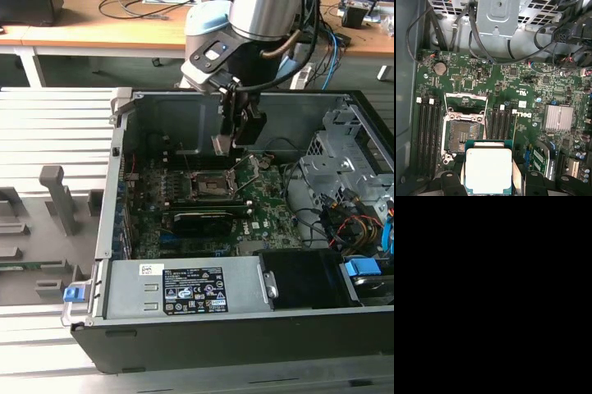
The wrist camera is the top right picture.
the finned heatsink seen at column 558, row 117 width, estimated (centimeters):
4.6
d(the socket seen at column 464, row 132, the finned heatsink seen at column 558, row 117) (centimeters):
16.5
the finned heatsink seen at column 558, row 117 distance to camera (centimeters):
27.7
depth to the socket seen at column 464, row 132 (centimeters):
28.1
